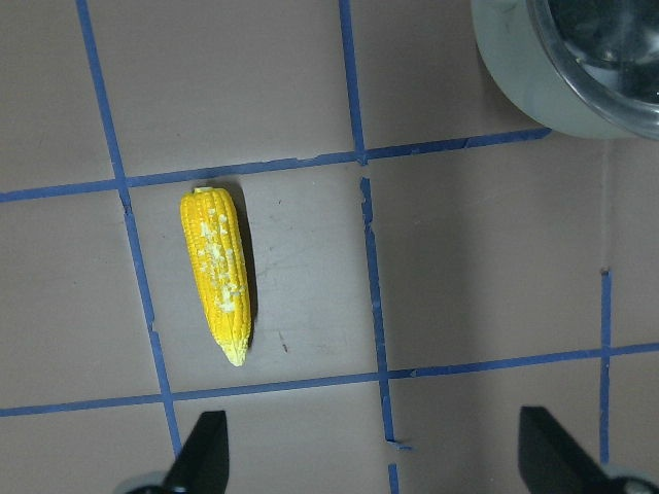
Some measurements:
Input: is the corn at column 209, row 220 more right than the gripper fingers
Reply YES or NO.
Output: NO.
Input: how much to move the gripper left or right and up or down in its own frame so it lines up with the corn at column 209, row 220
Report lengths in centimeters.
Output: Left by 12.6 centimeters, then up by 5.2 centimeters.
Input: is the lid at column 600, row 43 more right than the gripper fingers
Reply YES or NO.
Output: YES.
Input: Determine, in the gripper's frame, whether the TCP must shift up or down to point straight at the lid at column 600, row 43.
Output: Up.
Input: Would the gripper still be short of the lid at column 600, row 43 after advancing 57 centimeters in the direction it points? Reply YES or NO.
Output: NO.
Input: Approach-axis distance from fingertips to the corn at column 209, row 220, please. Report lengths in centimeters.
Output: 27.8 centimeters.
